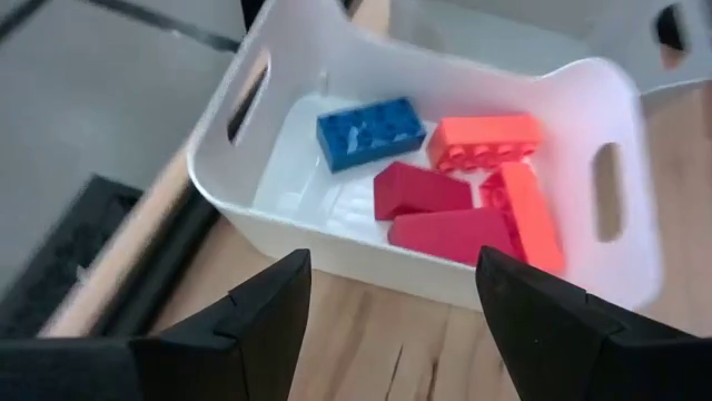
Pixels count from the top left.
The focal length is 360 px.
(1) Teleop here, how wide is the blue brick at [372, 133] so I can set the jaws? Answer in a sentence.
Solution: The blue brick at [372, 133] is roughly 1.4 in across.
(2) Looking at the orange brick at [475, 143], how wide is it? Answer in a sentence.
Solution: The orange brick at [475, 143] has a width of 1.3 in.
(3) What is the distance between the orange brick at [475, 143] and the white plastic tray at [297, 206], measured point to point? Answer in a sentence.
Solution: The distance separating the orange brick at [475, 143] and the white plastic tray at [297, 206] is roughly 4.5 in.
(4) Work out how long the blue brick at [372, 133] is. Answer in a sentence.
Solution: Tip to tip, the blue brick at [372, 133] measures about 2.6 in.
